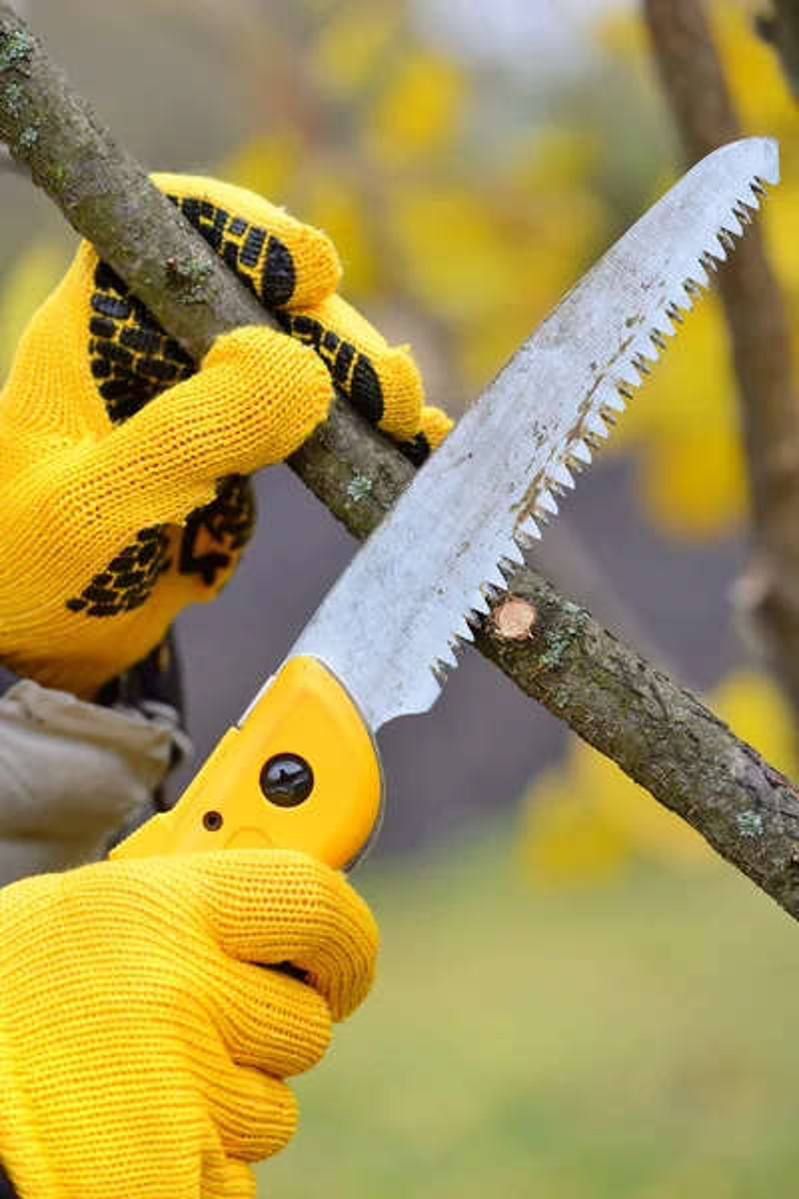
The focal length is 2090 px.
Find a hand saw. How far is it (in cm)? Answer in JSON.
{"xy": [454, 540], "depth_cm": 55.9}
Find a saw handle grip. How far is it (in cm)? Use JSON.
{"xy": [280, 780], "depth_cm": 55.3}
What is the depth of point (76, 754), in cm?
61.4
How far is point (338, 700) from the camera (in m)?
0.552
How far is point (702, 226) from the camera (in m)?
0.568
